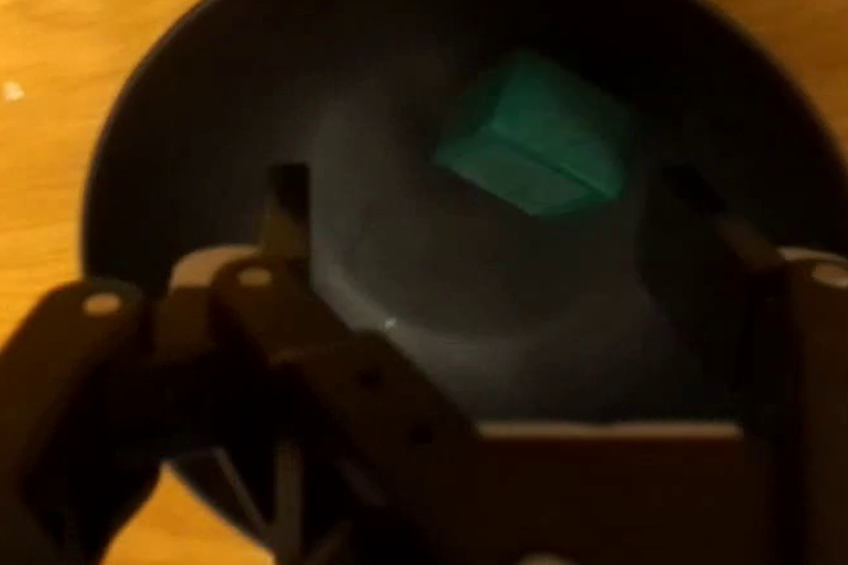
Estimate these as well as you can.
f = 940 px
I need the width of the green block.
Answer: 4.2cm
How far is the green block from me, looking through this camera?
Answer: 20.9cm
